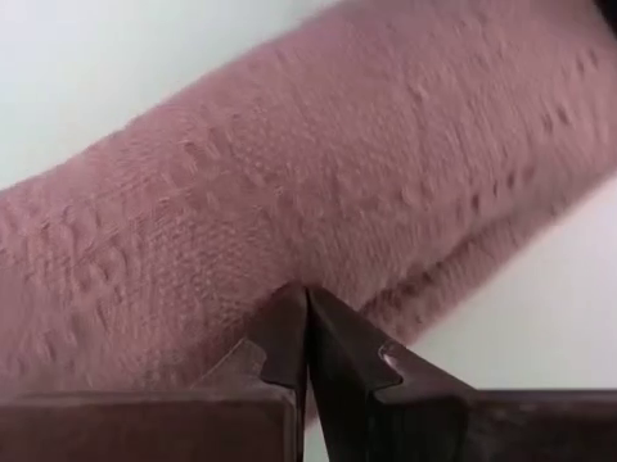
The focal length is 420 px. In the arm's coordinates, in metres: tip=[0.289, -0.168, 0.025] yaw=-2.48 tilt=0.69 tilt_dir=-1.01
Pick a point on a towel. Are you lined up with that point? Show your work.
Towel: pixel (275, 193)
Going straight down, the gripper lands at: (291, 321)
Error right in the picture ≈ -0.008 m
Error up in the picture ≈ 0.028 m
Picture right, in the arm's axes = (cos(yaw), sin(yaw)) = (cos(-2.48), sin(-2.48)) = (-0.789, -0.614)
Picture up, in the arm's axes = (-sin(yaw), cos(yaw)) = (0.614, -0.789)
Move = error right * picture right + error up * picture up = -0.008 * (-0.789, -0.614) + 0.028 * (0.614, -0.789) = (0.024, -0.017) m
New position = tip + move = (0.289, -0.168) + (0.024, -0.017) = (0.313, -0.185) m
Length of the move = sqrt(0.024^2 + (-0.017)^2) = 0.029 m
Lined up (within 0.02 m)? 0.029 >= 0.02, so no
